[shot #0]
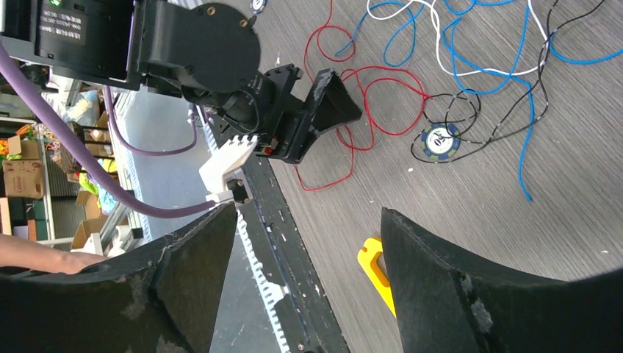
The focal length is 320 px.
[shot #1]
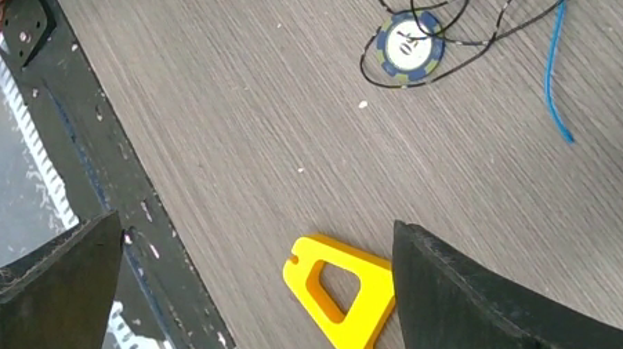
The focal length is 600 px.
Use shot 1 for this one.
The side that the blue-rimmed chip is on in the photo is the right.
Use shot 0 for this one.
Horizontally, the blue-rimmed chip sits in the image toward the right.
